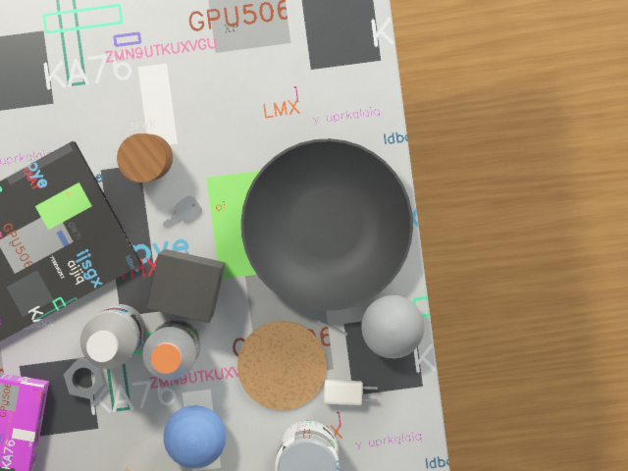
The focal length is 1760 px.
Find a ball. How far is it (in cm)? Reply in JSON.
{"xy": [194, 437], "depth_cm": 183.2}
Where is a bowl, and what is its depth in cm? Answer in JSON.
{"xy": [327, 225], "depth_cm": 188.2}
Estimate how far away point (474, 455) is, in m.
2.55
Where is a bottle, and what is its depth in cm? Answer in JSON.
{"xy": [113, 337], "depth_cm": 173.6}
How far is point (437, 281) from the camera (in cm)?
254.0
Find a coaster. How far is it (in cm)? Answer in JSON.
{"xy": [282, 365], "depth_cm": 189.0}
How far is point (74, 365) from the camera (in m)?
1.88
